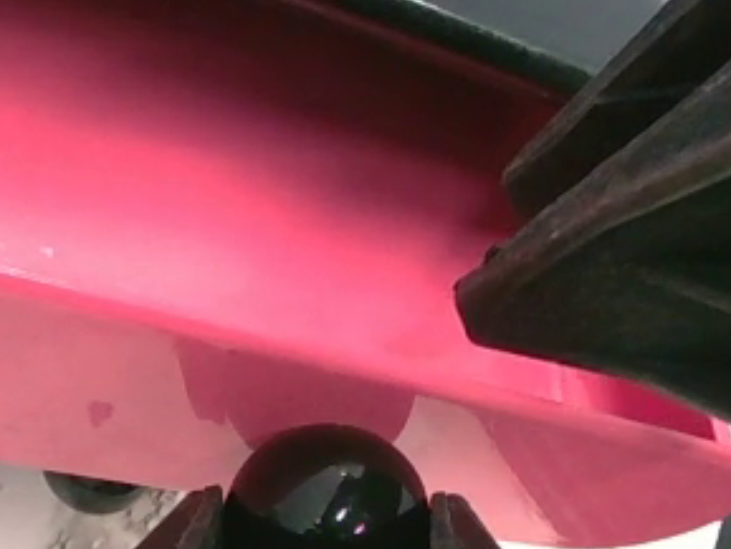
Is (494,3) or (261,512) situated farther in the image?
(494,3)

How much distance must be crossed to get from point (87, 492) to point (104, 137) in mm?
110

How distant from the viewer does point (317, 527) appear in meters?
0.132

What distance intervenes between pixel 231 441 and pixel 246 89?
0.284ft

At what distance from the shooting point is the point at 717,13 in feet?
0.435

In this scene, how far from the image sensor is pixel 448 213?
0.725 ft

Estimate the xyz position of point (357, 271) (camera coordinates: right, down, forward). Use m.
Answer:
(-0.002, 0.000, 0.201)

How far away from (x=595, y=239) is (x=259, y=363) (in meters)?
0.046

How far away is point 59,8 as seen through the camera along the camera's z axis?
7.43 inches

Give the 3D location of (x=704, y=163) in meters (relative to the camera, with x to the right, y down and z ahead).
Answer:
(0.035, -0.011, 0.104)

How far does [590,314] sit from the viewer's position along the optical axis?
141 mm

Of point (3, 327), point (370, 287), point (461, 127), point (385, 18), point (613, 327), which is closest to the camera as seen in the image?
point (3, 327)

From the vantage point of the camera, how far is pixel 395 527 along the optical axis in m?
0.135

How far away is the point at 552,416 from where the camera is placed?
14.8 cm

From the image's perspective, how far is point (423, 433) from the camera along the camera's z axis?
148 mm

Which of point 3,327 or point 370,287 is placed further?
point 370,287

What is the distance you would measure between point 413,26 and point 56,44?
0.065m

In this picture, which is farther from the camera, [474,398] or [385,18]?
[385,18]

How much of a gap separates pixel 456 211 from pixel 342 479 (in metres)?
0.100

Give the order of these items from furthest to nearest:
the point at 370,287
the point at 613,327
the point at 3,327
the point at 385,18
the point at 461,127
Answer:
1. the point at 461,127
2. the point at 370,287
3. the point at 385,18
4. the point at 613,327
5. the point at 3,327

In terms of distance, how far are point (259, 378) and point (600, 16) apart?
0.113m

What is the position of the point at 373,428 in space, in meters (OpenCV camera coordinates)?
(0.001, 0.023, 0.145)

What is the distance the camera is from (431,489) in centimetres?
16.5
